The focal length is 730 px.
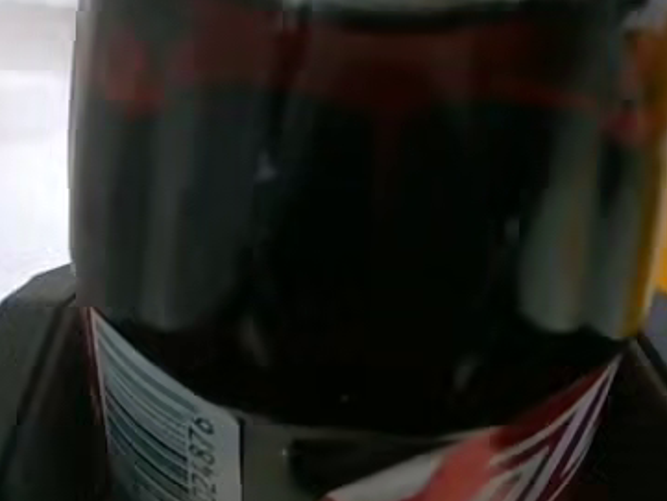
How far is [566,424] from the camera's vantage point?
2.49 inches

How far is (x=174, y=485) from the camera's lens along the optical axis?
6.1 cm

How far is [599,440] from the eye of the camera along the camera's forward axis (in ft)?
0.249

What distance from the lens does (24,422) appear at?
0.198 feet

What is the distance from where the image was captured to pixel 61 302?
0.072 metres

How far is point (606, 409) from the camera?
0.074 m

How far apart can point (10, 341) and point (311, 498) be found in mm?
32

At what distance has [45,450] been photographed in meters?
0.063

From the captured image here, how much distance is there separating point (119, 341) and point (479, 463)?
0.030 metres

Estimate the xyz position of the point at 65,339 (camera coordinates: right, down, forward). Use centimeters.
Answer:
(-2.6, 0.9, 6.8)

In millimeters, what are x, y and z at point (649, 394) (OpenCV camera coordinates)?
(28, 13, 69)

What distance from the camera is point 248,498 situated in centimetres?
5.8

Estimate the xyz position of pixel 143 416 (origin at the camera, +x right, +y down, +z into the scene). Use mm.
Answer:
(-16, 14, 60)

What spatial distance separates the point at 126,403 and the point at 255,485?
13mm

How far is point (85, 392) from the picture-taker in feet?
0.233

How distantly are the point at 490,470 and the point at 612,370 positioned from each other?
0.017 meters
